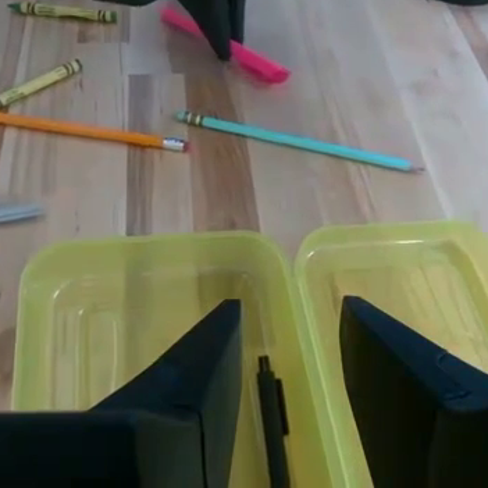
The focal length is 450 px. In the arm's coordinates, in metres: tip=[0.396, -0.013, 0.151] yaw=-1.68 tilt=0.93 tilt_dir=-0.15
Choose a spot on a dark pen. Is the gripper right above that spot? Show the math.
Dark pen: at (271, 403)
Where the gripper would land: (250, 427)
Error right in the image ~ 0.011 m
Error up in the image ~ 0.011 m
Image right, in the arm's axes = (cos(yaw), sin(yaw)) = (cos(-1.68), sin(-1.68)) = (-0.109, -0.994)
Image up, in the arm's axes = (-sin(yaw), cos(yaw)) = (0.994, -0.109)
Move = error right * image right + error up * image up = 0.011 * (-0.109, -0.994) + 0.011 * (0.994, -0.109) = (0.010, -0.012) m
New position = tip + move = (0.396, -0.013) + (0.010, -0.012) = (0.406, -0.025) m
Distance to move = sqrt(0.010**2 + (-0.012)**2) = 0.016 m
Lined up (within 0.02 m)? 0.016 < 0.02, so yes
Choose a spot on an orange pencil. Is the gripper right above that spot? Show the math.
Orange pencil: at (64, 127)
Where the gripper would land: (250, 427)
Error right in the image ~ -0.134 m
Error up in the image ~ 0.198 m
Image right, in the arm's axes = (cos(yaw), sin(yaw)) = (cos(-1.68), sin(-1.68)) = (-0.109, -0.994)
Image up, in the arm's axes = (-sin(yaw), cos(yaw)) = (0.994, -0.109)
Move = error right * image right + error up * image up = -0.134 * (-0.109, -0.994) + 0.198 * (0.994, -0.109) = (0.211, 0.112) m
New position = tip + move = (0.396, -0.013) + (0.211, 0.112) = (0.607, 0.099) m
Distance to move = sqrt(0.211**2 + 0.112**2) = 0.239 m
Lined up (within 0.02 m)? 0.239 >= 0.02, so no
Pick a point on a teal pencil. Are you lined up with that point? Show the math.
Teal pencil: at (301, 142)
Where the gripper would land: (250, 427)
Error right in the image ~ 0.038 m
Error up in the image ~ 0.197 m
Image right, in the arm's axes = (cos(yaw), sin(yaw)) = (cos(-1.68), sin(-1.68)) = (-0.109, -0.994)
Image up, in the arm's axes = (-sin(yaw), cos(yaw)) = (0.994, -0.109)
Move = error right * image right + error up * image up = 0.038 * (-0.109, -0.994) + 0.197 * (0.994, -0.109) = (0.192, -0.059) m
New position = tip + move = (0.396, -0.013) + (0.192, -0.059) = (0.588, -0.072) m
Distance to move = sqrt(0.192**2 + (-0.059)**2) = 0.201 m
Lined up (within 0.02 m)? 0.201 >= 0.02, so no
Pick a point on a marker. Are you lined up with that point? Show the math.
Marker: at (245, 56)
Where the gripper would land: (250, 427)
Error right in the image ~ -0.005 m
Error up in the image ~ 0.281 m
Image right, in the arm's axes = (cos(yaw), sin(yaw)) = (cos(-1.68), sin(-1.68)) = (-0.109, -0.994)
Image up, in the arm's axes = (-sin(yaw), cos(yaw)) = (0.994, -0.109)
Move = error right * image right + error up * image up = -0.005 * (-0.109, -0.994) + 0.281 * (0.994, -0.109) = (0.280, -0.026) m
New position = tip + move = (0.396, -0.013) + (0.280, -0.026) = (0.676, -0.039) m
Distance to move = sqrt(0.280**2 + (-0.026)**2) = 0.281 m
Lined up (within 0.02 m)? 0.281 >= 0.02, so no
